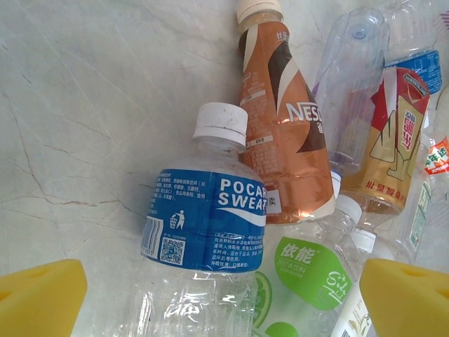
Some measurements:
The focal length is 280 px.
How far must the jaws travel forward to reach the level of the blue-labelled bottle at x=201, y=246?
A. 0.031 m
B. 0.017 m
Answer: A.
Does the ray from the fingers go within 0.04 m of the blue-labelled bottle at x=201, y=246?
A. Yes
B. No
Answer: A.
